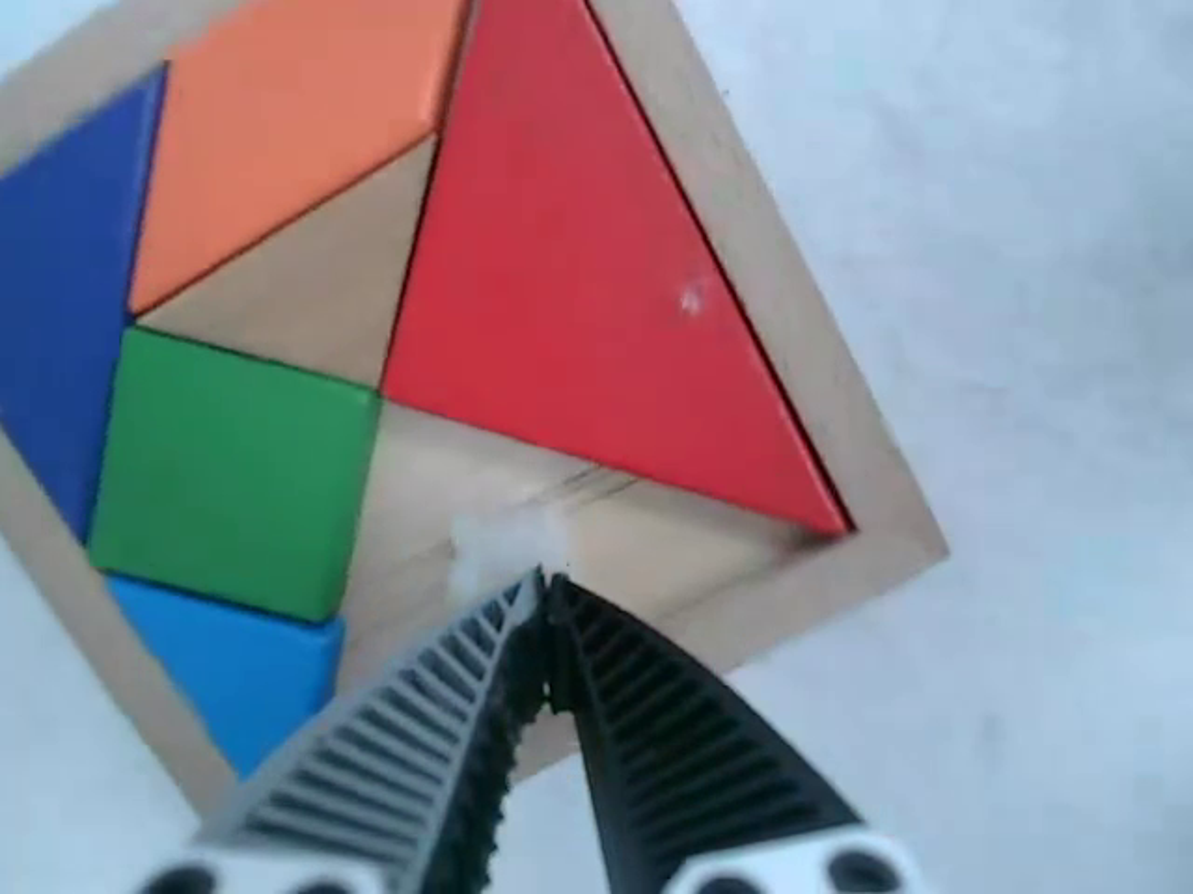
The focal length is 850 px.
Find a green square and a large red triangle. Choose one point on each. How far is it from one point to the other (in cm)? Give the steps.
Green square: pixel (232, 466), depth ~ 11.5 cm
Large red triangle: pixel (576, 317), depth ~ 11.0 cm
Difference in the image plane ~ 5.0 cm
Depth difference = 11.5 - 11.0 = 0.5 cm
Straight-line distance = sqrt(difference in the image plane**2 + depth difference**2) = sqrt(5.0**2 + 0.5**2) = 5.0 cm
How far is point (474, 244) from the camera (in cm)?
10.8
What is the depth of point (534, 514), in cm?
12.1
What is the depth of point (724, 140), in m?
0.10
